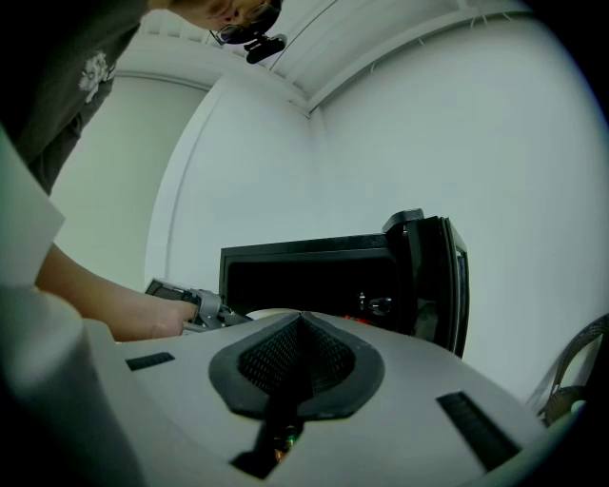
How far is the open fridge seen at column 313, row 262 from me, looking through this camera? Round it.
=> Roughly 0.23 m
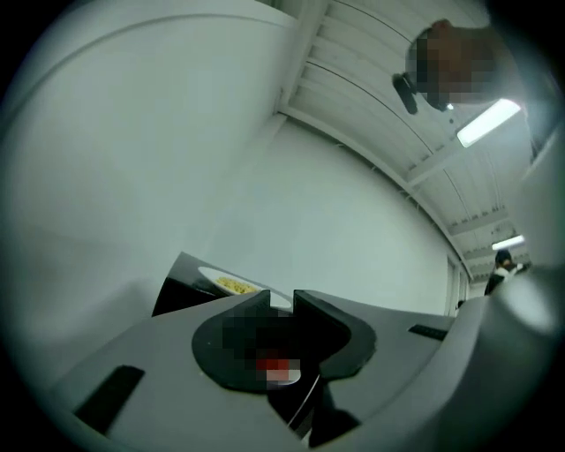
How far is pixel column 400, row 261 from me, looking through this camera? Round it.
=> Roughly 1.21 m
